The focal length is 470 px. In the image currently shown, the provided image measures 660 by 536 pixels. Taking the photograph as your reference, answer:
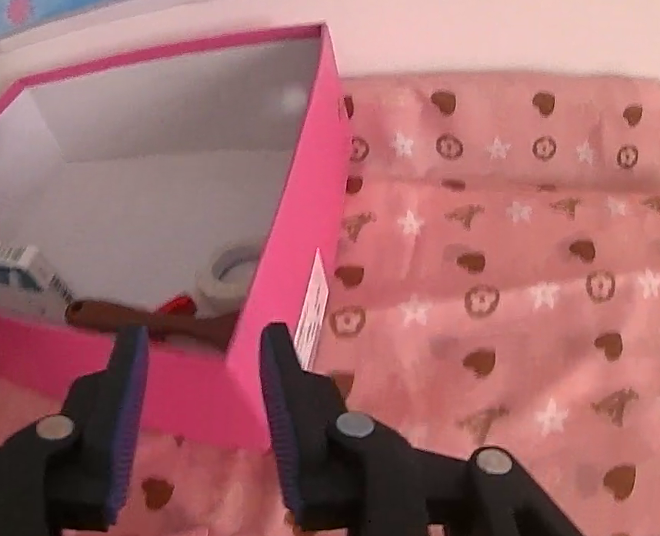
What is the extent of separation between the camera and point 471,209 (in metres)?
0.32

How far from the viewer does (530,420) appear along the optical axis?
21.5cm

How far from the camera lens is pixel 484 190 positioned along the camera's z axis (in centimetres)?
33.0

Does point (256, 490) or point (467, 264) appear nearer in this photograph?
point (256, 490)

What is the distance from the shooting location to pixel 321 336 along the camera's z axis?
0.27m

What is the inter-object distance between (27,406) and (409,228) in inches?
10.82

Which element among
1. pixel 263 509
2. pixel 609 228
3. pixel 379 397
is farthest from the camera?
pixel 609 228

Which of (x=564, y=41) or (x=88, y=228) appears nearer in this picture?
(x=564, y=41)

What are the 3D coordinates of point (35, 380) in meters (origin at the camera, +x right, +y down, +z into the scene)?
(-0.164, 0.070, 0.228)

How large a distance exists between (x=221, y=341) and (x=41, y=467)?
0.20 metres

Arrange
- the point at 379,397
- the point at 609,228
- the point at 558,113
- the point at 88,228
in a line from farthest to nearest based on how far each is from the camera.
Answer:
the point at 88,228 → the point at 558,113 → the point at 609,228 → the point at 379,397

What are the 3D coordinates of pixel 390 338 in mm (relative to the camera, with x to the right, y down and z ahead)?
(34, 39, 259)

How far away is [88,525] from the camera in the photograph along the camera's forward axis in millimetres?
65

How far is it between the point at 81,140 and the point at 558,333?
0.42m

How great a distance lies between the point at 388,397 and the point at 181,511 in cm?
11.8

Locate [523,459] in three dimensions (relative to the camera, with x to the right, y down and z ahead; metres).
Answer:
(0.099, 0.092, 0.204)

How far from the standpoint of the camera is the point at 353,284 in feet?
0.95

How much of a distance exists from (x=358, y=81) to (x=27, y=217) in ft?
1.04

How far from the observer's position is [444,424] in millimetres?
221

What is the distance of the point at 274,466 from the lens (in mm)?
219

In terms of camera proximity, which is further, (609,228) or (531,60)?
(531,60)

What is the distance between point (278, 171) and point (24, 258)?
0.645 ft

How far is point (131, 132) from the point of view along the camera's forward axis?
377 millimetres
